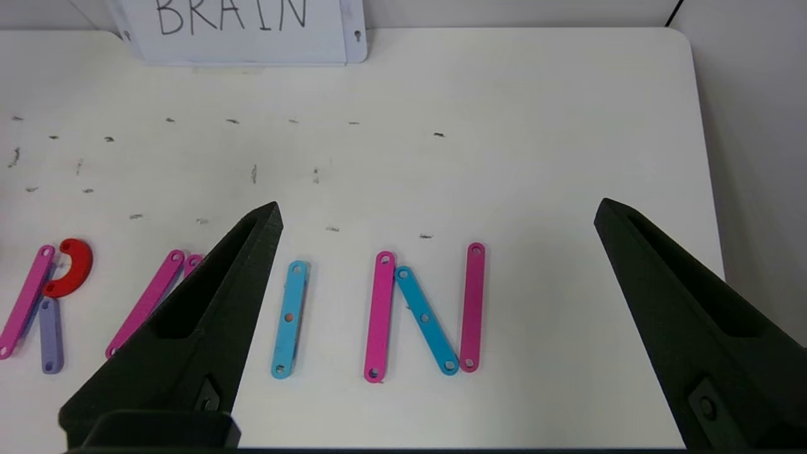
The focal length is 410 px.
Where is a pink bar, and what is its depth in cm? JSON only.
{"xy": [385, 259], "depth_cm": 43.4}
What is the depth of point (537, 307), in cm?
40.2
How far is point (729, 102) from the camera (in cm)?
46.7
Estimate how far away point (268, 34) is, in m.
0.52
